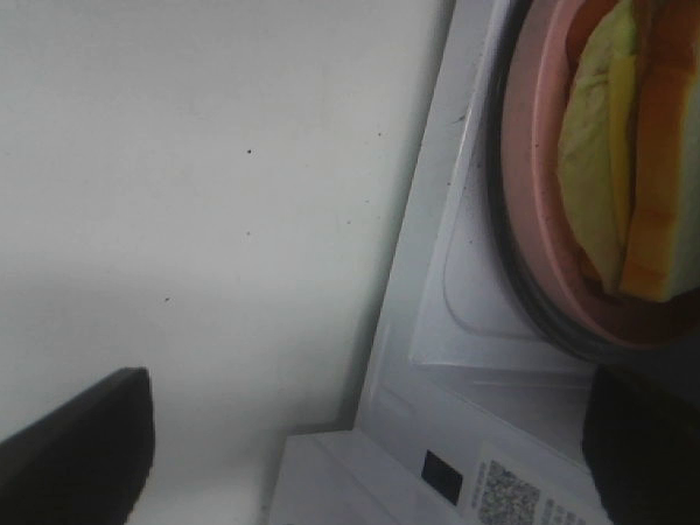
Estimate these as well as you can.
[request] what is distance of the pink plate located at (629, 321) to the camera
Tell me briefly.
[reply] 28.4 centimeters from the camera.
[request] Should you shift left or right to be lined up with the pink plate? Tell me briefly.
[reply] Right, I think.
